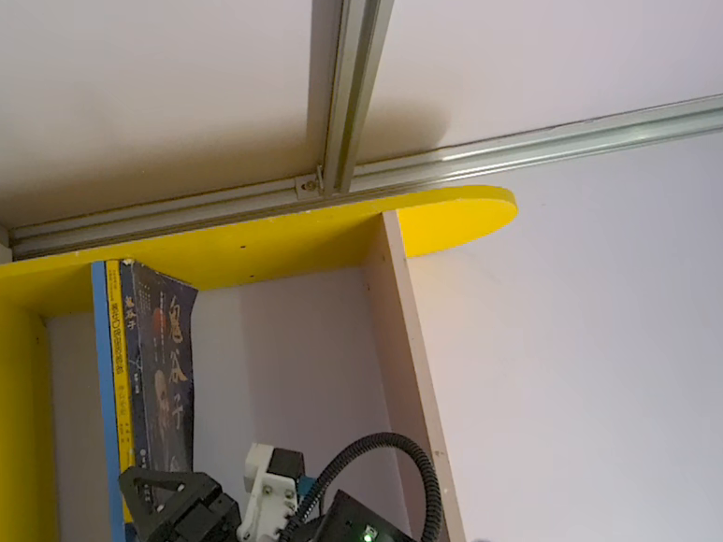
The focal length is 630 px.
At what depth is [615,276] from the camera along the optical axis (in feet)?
2.593

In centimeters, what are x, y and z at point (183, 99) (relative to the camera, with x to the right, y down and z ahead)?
(-15.1, -13.7, 51.1)

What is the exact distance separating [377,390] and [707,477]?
333 mm

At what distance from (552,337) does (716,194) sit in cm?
23.9

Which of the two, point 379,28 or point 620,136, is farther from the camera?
point 620,136

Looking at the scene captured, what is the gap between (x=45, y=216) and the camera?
0.683m

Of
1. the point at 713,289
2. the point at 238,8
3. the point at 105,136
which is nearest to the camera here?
the point at 238,8

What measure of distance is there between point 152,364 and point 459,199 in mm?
313

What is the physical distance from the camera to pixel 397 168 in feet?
2.517

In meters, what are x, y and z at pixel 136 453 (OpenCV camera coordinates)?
(-0.192, 0.145, 0.517)

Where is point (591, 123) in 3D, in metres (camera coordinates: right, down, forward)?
(0.248, -0.159, 0.791)

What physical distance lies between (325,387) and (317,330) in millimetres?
60

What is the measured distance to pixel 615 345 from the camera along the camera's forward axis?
0.777 metres

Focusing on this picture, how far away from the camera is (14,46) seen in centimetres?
38.1

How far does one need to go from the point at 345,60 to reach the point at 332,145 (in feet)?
0.489

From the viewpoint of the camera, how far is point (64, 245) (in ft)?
2.324

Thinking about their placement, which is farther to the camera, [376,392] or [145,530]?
[376,392]

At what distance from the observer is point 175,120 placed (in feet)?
1.776

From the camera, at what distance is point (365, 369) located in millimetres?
744

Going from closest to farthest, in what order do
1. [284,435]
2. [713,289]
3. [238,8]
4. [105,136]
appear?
[238,8] → [105,136] → [284,435] → [713,289]

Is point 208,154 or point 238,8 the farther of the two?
point 208,154

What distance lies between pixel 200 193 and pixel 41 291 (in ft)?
0.707

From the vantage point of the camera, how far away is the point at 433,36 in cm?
51.3
